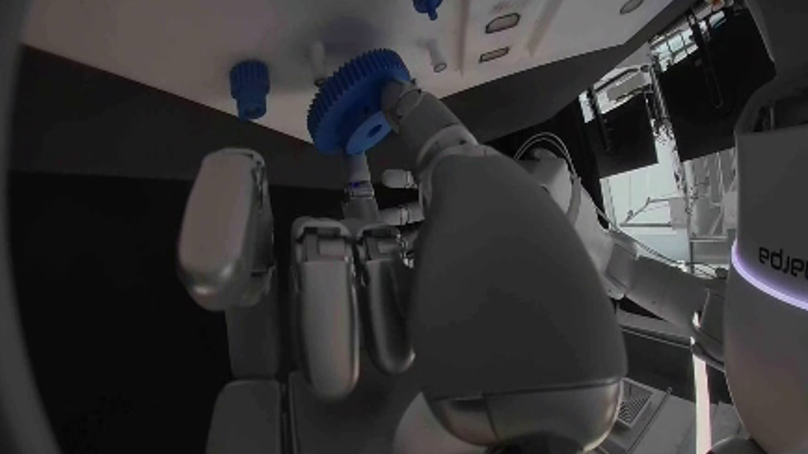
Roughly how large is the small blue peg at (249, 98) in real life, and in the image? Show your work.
Real size ~ 2.6 cm
Edges: (249, 60), (249, 120)
Apparent size = 120 - 60 = 60 px
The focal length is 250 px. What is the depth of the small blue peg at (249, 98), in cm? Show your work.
Depth = focal length * real size / apparent size = 250 * 2.6 / 60 = 10.8 cm
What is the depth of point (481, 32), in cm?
14.5
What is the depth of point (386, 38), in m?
0.14
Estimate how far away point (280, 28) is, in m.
0.10
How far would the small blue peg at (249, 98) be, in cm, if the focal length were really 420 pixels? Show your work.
Depth = focal length * real size / apparent size = 420 * 2.6 / 60 = 18.2 cm
